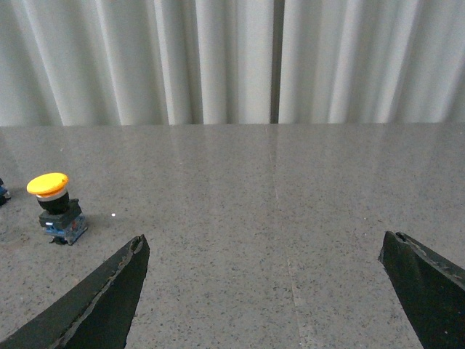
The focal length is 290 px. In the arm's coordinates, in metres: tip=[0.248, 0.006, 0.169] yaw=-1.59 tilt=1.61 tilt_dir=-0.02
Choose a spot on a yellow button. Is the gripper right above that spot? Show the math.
Yellow button: pixel (54, 206)
Where the gripper would land: below the picture
Error right in the picture ≈ -0.207 m
Error up in the picture ≈ 0.184 m
Picture right, in the arm's axes = (cos(yaw), sin(yaw)) = (cos(-1.59), sin(-1.59)) = (-0.019, -1.000)
Picture up, in the arm's axes = (-sin(yaw), cos(yaw)) = (1.000, -0.019)
Move = error right · picture right + error up · picture up = -0.207 · (-0.019, -1.000) + 0.184 · (1.000, -0.019) = (0.188, 0.204) m
New position = tip + move = (0.248, 0.006) + (0.188, 0.204) = (0.436, 0.210) m
Length of the move = √(0.188² + 0.204²) = 0.277 m
Lined up (within 0.02 m)? 0.277 ≥ 0.02, so no
